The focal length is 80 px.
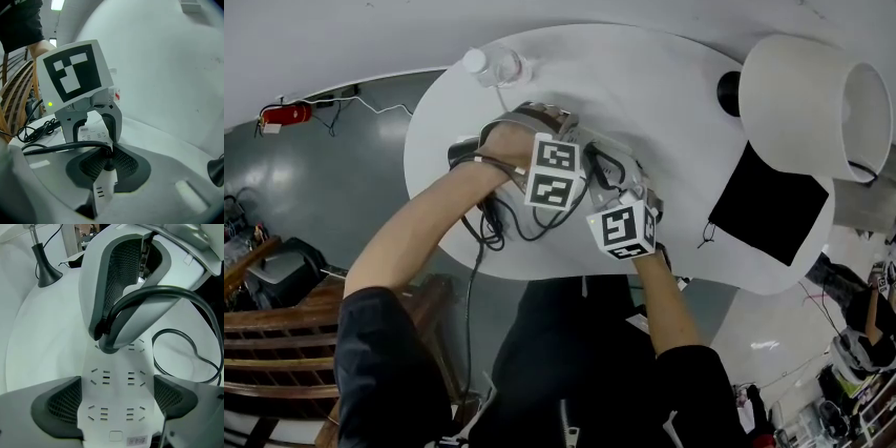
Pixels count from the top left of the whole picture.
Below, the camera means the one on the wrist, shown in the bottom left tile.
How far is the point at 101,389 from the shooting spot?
0.086 metres

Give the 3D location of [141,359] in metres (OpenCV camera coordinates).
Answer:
(0.039, 0.031, 0.101)

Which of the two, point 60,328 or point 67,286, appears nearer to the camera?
point 60,328

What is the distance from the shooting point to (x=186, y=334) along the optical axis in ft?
0.481

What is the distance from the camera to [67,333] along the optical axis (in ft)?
0.471

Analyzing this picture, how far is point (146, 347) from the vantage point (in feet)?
0.353

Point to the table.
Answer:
(35,344)

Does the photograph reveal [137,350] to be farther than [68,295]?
No

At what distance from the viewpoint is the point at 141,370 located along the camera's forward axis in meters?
0.095

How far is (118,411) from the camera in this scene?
7.6 centimetres

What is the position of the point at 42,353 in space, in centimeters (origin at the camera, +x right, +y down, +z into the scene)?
(-12.6, 3.1, 12.6)

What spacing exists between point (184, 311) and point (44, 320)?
1.139ft

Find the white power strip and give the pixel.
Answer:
(114,424)

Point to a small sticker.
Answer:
(135, 440)

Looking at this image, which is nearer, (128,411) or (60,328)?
(128,411)

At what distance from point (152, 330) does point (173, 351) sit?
2.24 inches

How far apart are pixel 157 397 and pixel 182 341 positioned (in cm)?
14.3

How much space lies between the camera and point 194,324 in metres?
0.159

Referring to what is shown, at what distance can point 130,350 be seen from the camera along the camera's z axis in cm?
10.7

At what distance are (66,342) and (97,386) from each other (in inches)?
3.64
